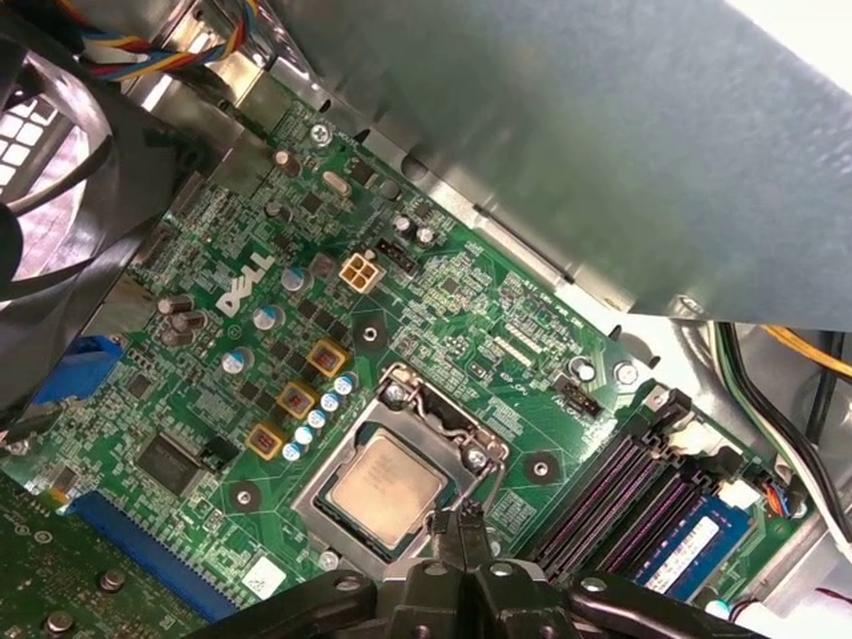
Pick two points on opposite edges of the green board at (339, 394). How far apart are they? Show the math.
Actual size ≈ 15.8 cm
Endpoints: (202, 575), (465, 228)
Size in the image = sqrt((465 - 202)^2 + (575 - 228)^2) = 435 px
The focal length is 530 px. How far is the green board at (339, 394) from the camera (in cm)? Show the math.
Depth = focal length * actual size / size in the image = 530 * 15.8 / 435 = 19.3 cm
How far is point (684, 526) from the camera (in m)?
0.167
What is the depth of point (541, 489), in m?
0.183
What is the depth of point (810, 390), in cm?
18.6
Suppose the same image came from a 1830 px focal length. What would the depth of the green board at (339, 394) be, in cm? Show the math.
Depth = focal length * actual size / size in the image = 1830 * 15.8 / 435 = 66.5 cm
